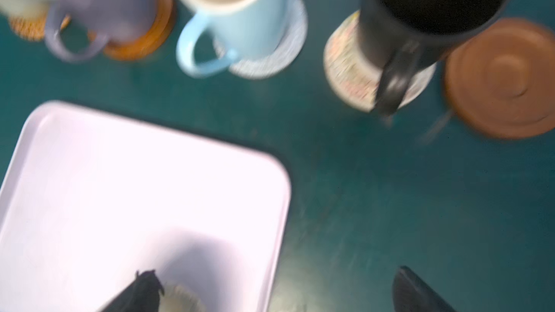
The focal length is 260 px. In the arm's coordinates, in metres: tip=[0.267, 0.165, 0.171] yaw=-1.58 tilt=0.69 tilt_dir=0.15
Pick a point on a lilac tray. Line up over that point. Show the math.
Lilac tray: pixel (99, 183)
Spot straight below the gripper: (287, 229)
Gap right in the picture ~ -0.203 m
Gap up in the picture ~ 0.041 m
Picture right, in the arm's axes = (cos(yaw), sin(yaw)) = (cos(-1.58), sin(-1.58)) = (-0.009, -1.000)
Picture up, in the arm's axes = (-sin(yaw), cos(yaw)) = (1.000, -0.009)
Move = gap right * picture right + gap up * picture up = -0.203 * (-0.009, -1.000) + 0.041 * (1.000, -0.009) = (0.043, 0.203) m
New position = tip + move = (0.267, 0.165) + (0.043, 0.203) = (0.310, 0.368) m
Distance to move = sqrt(0.043**2 + 0.203**2) = 0.208 m
Lined up to begin with (within 0.02 m)? 0.208 >= 0.02, so no
